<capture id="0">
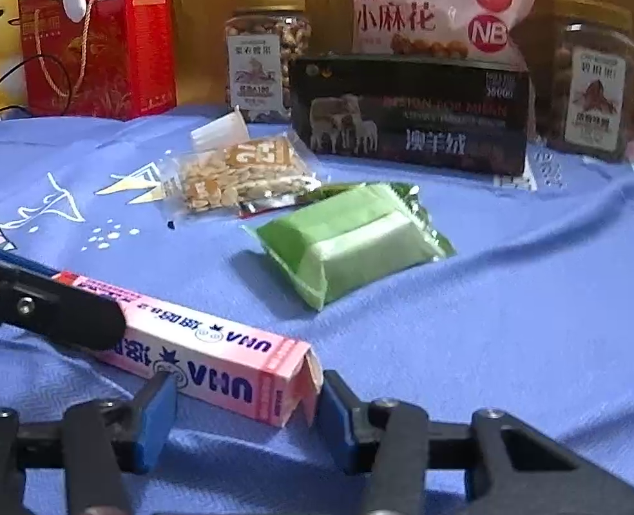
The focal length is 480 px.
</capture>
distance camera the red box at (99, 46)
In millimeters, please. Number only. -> 517
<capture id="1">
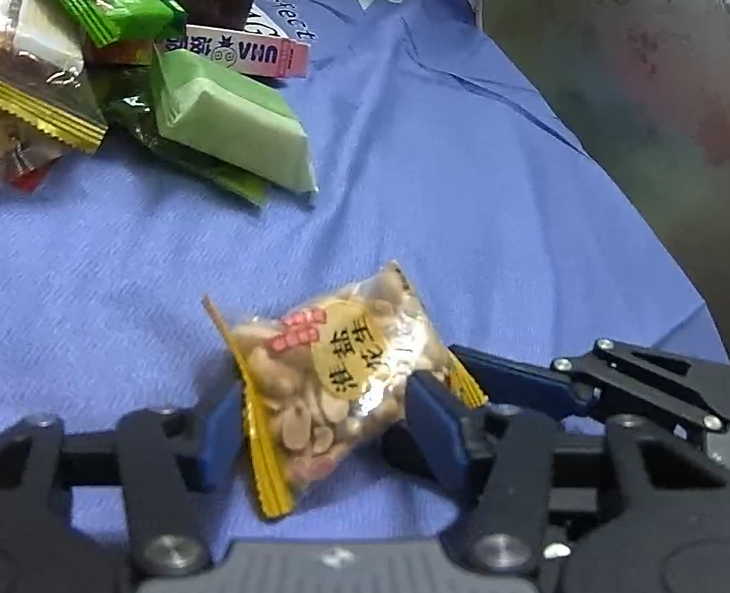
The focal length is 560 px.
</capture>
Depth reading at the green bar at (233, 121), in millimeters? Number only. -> 201
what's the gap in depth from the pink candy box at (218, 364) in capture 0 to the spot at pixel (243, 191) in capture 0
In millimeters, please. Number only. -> 162
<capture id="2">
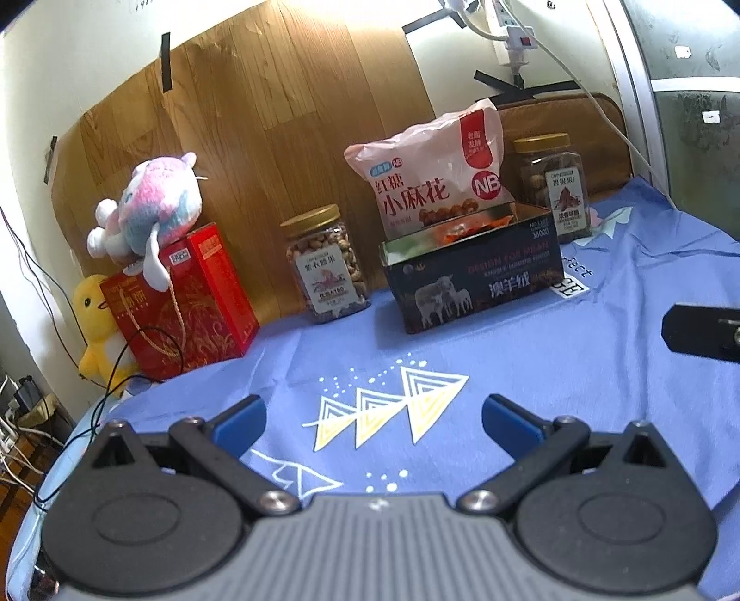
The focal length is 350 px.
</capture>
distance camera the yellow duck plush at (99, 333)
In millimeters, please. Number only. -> 450
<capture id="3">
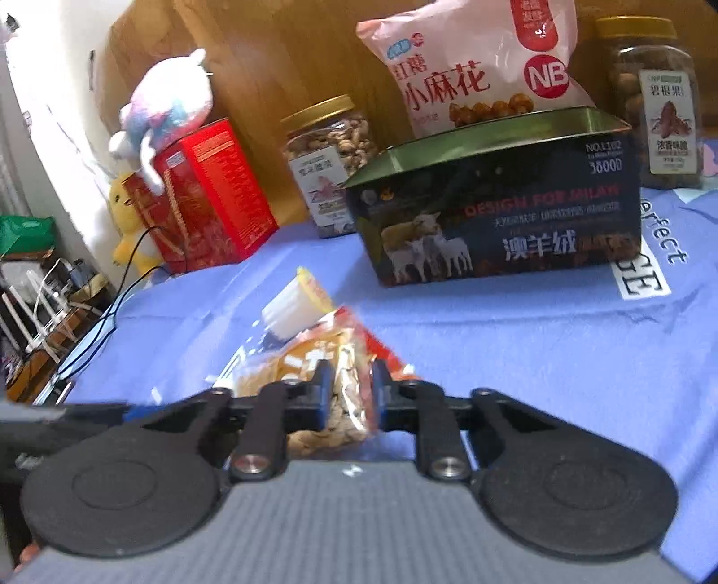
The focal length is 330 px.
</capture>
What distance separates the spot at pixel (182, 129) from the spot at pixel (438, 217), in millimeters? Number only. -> 379
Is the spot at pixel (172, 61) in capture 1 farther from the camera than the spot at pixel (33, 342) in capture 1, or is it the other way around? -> spot at pixel (172, 61) in capture 1
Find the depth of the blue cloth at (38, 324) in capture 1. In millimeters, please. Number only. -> 141
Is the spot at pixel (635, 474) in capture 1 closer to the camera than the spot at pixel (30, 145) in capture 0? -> yes
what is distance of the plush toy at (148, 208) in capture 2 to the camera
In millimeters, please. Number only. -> 371
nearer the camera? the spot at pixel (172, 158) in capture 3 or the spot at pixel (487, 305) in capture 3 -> spot at pixel (487, 305) in capture 3
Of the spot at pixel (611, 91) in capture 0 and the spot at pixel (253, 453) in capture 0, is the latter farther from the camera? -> no
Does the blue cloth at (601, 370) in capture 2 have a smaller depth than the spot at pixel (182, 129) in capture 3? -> yes
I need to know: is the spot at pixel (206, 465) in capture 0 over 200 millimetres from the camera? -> no
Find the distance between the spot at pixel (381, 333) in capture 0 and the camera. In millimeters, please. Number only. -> 193
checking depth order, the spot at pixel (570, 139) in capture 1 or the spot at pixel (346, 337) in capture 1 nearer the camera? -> spot at pixel (346, 337) in capture 1
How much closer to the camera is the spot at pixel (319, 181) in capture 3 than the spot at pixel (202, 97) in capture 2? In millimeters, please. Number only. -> 70
